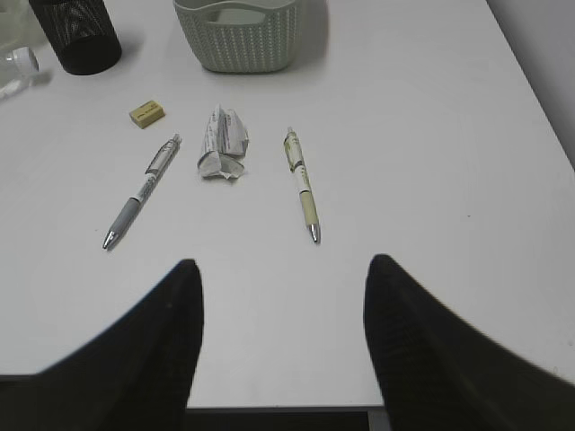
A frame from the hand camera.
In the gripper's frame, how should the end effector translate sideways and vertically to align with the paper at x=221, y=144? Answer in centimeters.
left by 5.7 / down by 5.8
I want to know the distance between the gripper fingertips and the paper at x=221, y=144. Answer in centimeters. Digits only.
33.2
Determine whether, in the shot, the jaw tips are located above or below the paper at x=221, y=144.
below
